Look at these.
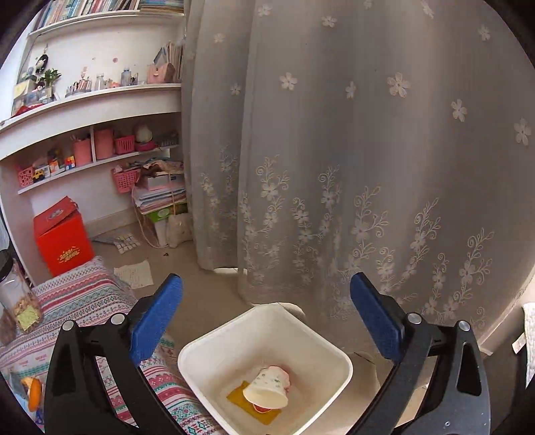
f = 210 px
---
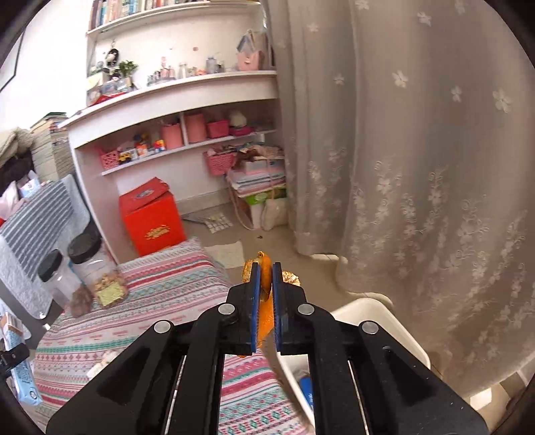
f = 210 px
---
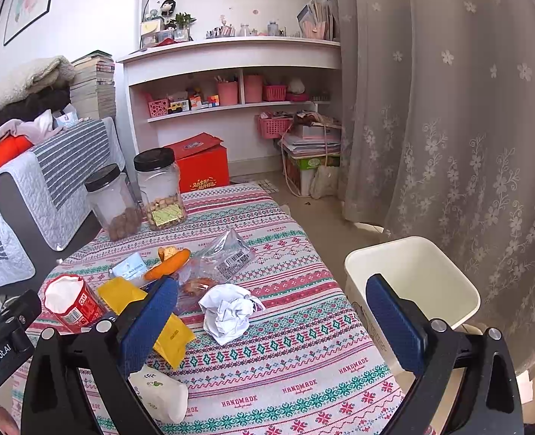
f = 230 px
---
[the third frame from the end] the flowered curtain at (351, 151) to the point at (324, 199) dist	5.8 inches.
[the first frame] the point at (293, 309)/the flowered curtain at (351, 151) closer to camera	The flowered curtain at (351, 151).
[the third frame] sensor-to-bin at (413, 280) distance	17.7 inches.
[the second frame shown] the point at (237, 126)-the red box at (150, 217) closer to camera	The red box at (150, 217).
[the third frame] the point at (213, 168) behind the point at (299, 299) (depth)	25.5 inches.
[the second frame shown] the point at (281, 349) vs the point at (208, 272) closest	The point at (281, 349).
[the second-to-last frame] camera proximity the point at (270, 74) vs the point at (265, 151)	The point at (270, 74).
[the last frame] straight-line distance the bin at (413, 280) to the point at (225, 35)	49.4 inches.
